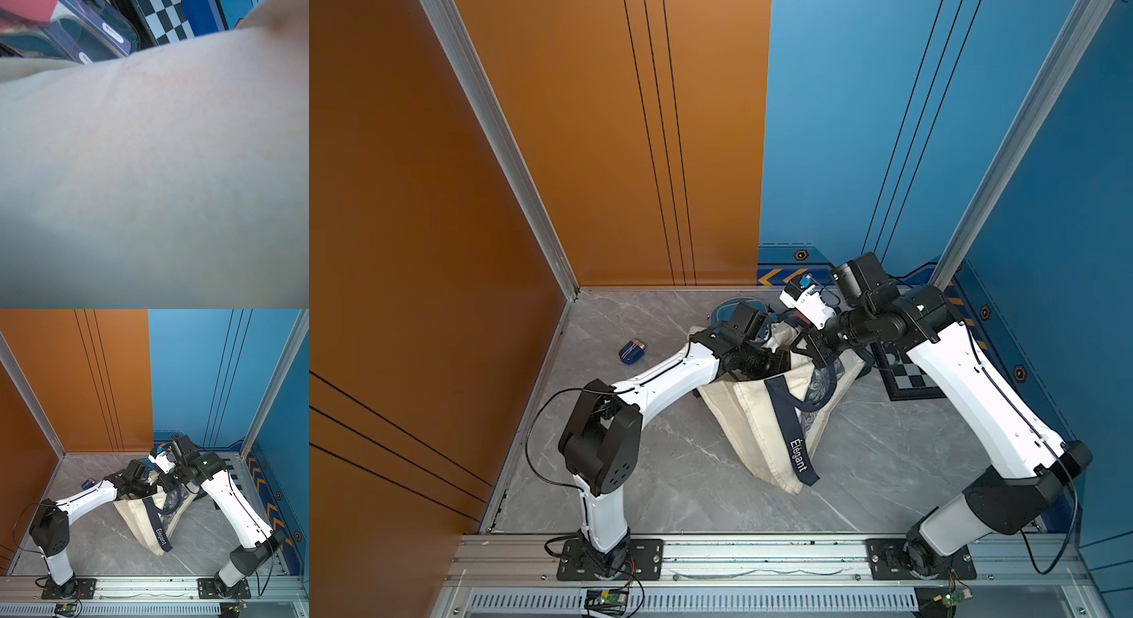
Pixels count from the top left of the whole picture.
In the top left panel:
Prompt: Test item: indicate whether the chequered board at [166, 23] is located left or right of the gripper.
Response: Right

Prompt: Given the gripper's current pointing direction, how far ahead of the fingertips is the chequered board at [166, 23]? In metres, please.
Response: Approximately 0.348 metres

